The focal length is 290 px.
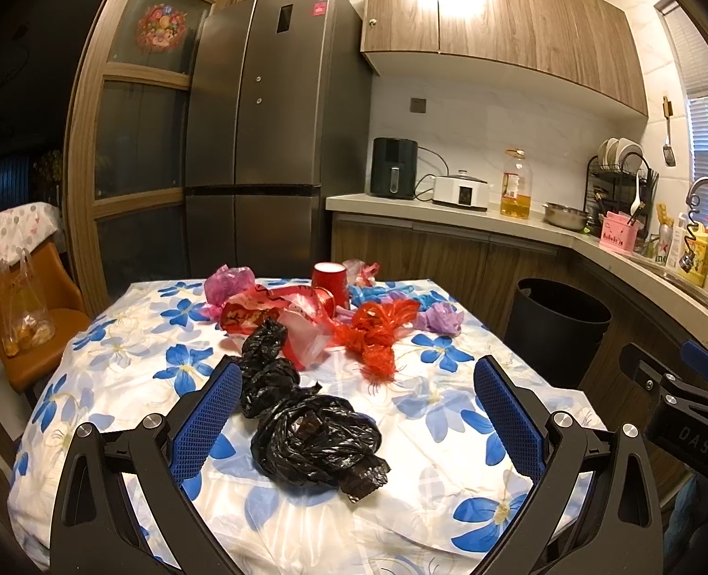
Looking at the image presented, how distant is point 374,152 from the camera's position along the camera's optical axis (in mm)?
1267

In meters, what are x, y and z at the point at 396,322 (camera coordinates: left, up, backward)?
(-0.060, -0.049, -0.394)

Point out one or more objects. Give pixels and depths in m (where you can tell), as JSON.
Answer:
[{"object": "wood-framed glass door", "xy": [133, 126]}, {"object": "crumpled black bag", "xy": [310, 429], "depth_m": 0.205}, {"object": "orange chair", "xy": [65, 306]}, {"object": "tall dark steel fridge", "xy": [264, 140], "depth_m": 0.920}, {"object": "worktop", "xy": [455, 434], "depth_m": 0.262}]

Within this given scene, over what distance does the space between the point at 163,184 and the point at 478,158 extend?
1.62 meters

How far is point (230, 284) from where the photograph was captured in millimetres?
422

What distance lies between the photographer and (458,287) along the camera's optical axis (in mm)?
1035

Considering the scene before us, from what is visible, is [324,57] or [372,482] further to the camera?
[324,57]

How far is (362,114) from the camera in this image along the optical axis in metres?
1.27

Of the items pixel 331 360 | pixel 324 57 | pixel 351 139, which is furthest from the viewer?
pixel 351 139

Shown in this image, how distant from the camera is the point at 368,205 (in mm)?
1019

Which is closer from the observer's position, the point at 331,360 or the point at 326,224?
the point at 331,360

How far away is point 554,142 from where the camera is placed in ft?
3.69

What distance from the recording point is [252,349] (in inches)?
10.54

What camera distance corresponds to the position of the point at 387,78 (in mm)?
1284

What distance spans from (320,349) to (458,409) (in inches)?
7.28

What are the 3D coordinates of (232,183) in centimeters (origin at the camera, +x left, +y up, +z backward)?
(49.4, 42.0, -102.1)

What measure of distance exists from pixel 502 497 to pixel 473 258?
903 millimetres

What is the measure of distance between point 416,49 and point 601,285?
119.2 centimetres
